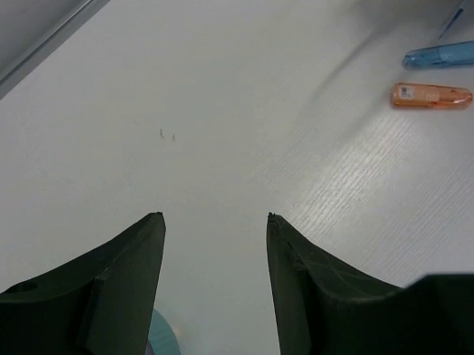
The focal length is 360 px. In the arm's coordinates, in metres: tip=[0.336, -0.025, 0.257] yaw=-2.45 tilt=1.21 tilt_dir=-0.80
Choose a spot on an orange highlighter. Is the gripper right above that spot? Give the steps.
Orange highlighter: at (408, 96)
Spot straight below the gripper: (266, 272)
Error right in the image ≈ 0.170 m
Error up in the image ≈ 0.188 m
Image right, in the arm's axes = (cos(yaw), sin(yaw)) = (cos(-2.45), sin(-2.45)) = (-0.770, -0.638)
Image up, in the arm's axes = (-sin(yaw), cos(yaw)) = (0.638, -0.770)
Move = error right × image right + error up × image up = 0.170 × (-0.770, -0.638) + 0.188 × (0.638, -0.770) = (-0.011, -0.253) m
New position = tip + move = (0.336, -0.025) + (-0.011, -0.253) = (0.325, -0.278) m
Length of the move = √((-0.011)² + (-0.253)²) = 0.253 m
Lined up (within 0.02 m)? 0.253 ≥ 0.02, so no
